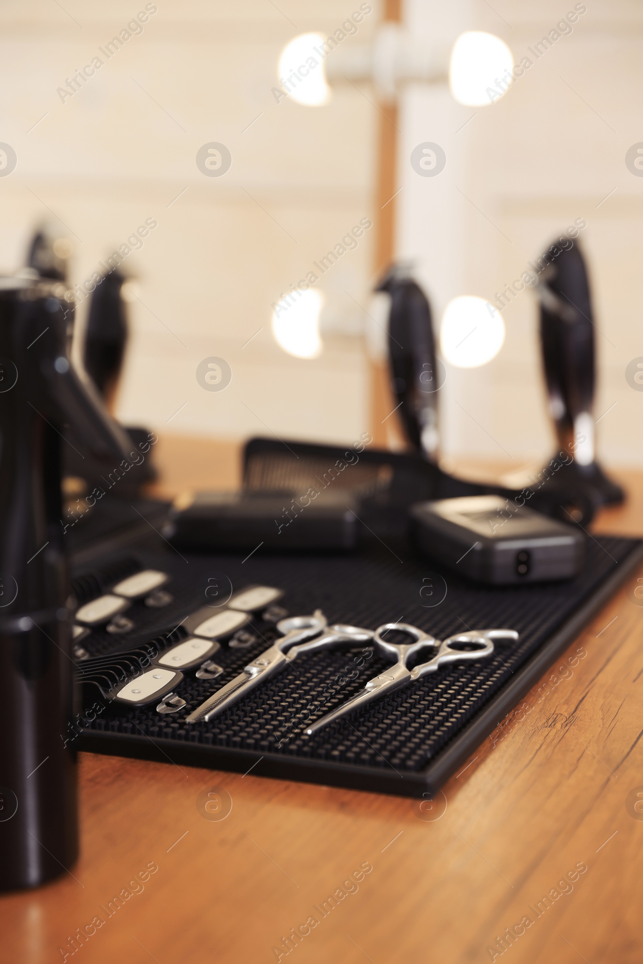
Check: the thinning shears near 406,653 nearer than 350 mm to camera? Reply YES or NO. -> NO
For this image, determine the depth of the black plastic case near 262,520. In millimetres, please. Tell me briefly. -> The camera is 1037 mm from the black plastic case near 262,520.
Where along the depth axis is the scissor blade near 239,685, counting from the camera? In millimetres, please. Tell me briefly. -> Looks like 790 mm.
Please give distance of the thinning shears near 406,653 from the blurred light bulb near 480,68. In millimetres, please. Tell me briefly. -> It's about 677 mm.
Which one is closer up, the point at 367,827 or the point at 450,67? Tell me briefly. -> Should be the point at 367,827.
